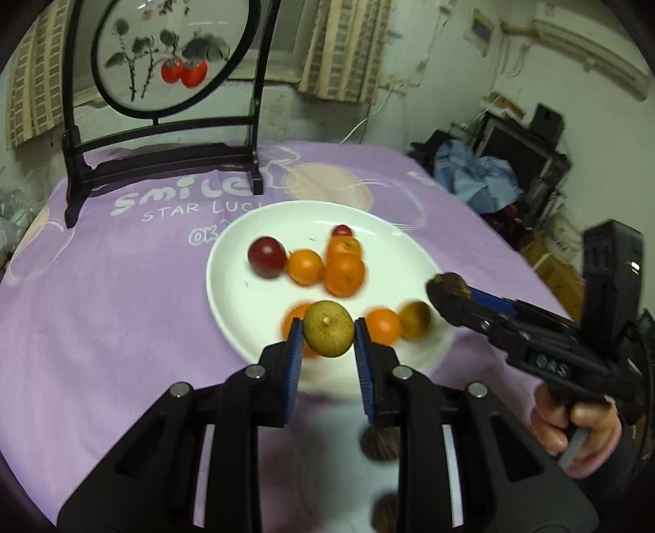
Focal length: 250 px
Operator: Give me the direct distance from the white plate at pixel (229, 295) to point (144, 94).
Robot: approximately 0.349 metres
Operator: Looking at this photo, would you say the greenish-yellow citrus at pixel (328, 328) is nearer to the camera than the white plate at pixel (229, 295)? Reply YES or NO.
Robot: YES
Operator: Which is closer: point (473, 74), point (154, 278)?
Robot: point (154, 278)
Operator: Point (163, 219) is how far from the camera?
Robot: approximately 0.284 metres
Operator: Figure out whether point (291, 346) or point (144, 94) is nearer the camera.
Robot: point (291, 346)
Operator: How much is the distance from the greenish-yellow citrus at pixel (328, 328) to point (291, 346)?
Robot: approximately 0.029 metres
